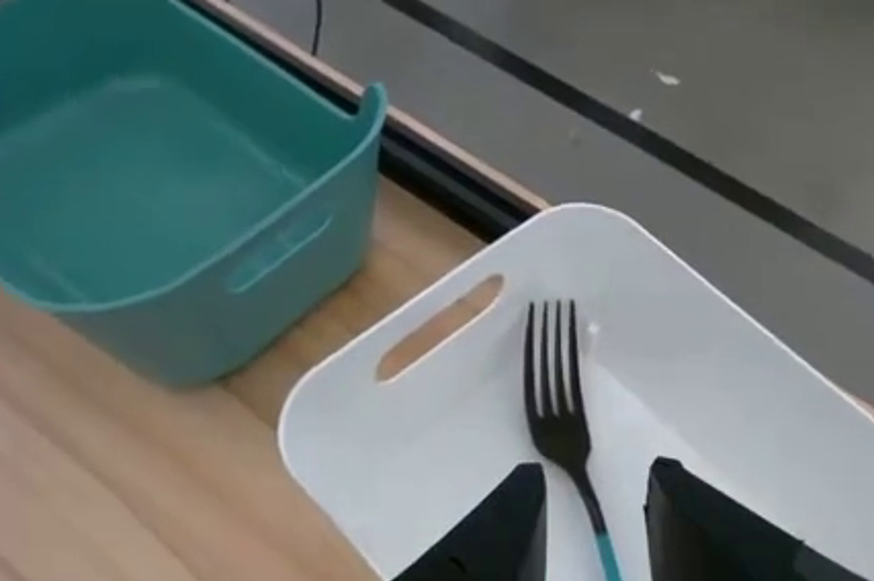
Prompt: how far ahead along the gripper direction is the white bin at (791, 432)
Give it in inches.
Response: approximately 4.2 inches

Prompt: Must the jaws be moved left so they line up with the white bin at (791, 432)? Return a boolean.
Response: false

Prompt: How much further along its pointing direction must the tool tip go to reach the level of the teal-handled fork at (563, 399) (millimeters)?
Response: approximately 153 millimeters

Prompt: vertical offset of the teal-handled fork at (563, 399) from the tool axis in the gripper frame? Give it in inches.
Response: 2.0 inches down

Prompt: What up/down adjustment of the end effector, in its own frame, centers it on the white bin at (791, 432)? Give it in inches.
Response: 1.7 inches down

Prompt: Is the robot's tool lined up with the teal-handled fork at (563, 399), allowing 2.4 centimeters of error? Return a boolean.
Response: false

